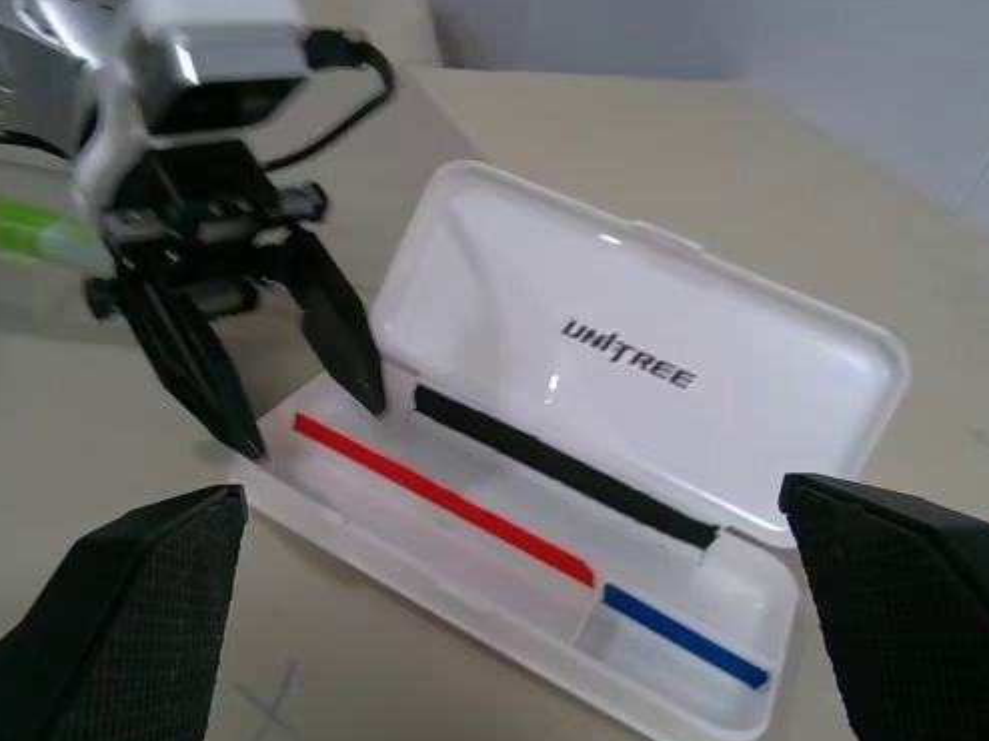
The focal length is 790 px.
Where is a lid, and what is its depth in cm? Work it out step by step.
Location: (671, 369)
Endpoints: (403, 246), (865, 458)
Apparent span = √((865 - 403)² + (458 - 246)²) = 508 px
True span ≈ 19.2 cm
Depth = focal length · true span / apparent span = 790 · 19.2 / 508 = 29.9 cm
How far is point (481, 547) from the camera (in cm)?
27.9
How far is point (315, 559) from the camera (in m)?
0.263
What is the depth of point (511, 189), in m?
0.309
